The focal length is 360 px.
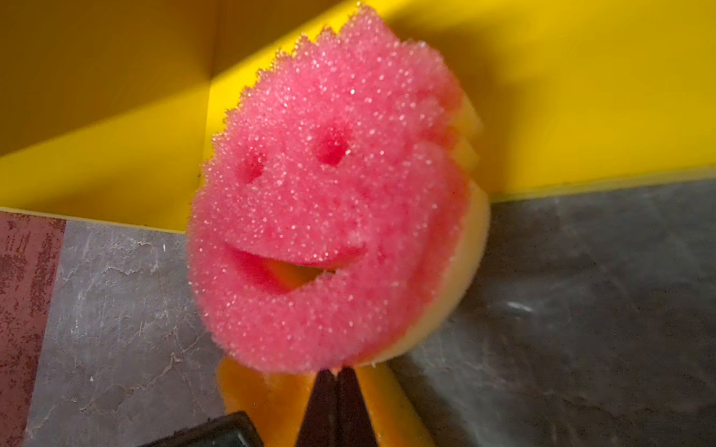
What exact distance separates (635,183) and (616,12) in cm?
4.5

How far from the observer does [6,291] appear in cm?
41.3

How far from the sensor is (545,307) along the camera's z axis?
0.117m

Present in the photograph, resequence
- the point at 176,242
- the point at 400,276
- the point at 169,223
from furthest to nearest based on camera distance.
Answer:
the point at 176,242 > the point at 169,223 > the point at 400,276

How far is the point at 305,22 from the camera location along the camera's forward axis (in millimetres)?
181

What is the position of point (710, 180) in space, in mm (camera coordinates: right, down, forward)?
(88, -11, 99)

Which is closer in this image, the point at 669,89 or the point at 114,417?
the point at 669,89

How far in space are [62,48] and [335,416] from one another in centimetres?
20.2

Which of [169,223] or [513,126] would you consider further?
[169,223]

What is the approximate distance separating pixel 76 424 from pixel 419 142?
14.75 inches

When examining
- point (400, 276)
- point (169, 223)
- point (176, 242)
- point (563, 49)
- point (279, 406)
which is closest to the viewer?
point (400, 276)

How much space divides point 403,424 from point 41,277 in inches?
20.69

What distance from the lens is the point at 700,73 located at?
91 mm

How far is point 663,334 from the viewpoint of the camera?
102 mm

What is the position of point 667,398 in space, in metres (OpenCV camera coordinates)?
(0.075, 0.039, 0.100)

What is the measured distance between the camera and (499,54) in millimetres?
119

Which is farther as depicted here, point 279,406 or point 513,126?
point 279,406

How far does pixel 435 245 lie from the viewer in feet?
0.290

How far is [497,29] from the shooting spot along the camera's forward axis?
0.394 feet

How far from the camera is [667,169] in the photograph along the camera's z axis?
0.320 ft

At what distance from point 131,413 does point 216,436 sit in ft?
0.622

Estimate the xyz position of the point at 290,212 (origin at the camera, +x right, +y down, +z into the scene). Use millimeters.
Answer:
(-20, -3, 107)
